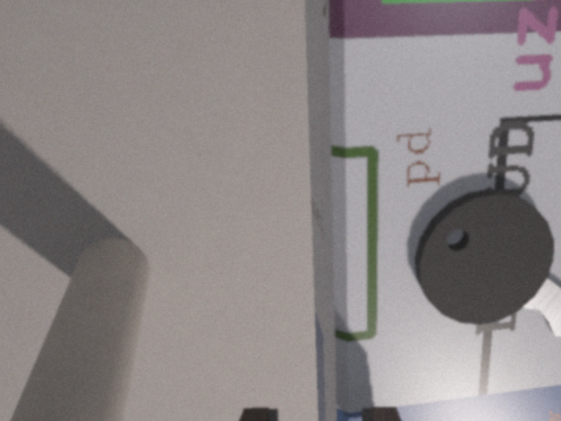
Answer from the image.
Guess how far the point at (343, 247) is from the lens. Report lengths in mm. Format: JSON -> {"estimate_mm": 111}
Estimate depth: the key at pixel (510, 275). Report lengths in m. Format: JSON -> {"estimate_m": 0.113}
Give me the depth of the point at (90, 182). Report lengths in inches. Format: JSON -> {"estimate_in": 33.0}
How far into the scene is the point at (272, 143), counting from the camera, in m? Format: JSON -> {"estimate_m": 0.845}
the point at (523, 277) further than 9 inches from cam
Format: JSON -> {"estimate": false}
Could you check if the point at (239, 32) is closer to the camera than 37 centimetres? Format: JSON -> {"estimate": false}
